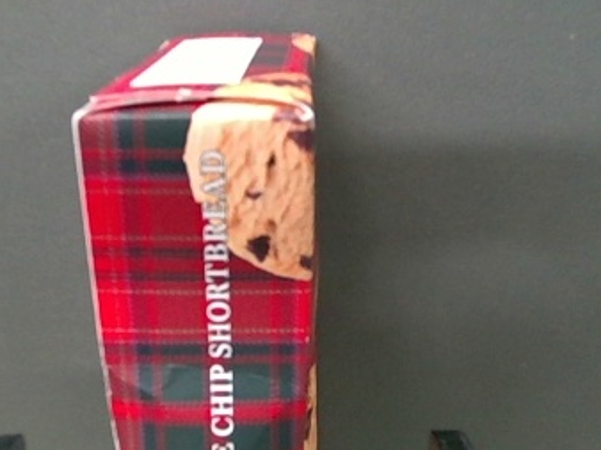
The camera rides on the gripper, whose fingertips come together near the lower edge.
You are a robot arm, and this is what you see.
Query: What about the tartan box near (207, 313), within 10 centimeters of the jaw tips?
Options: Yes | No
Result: Yes
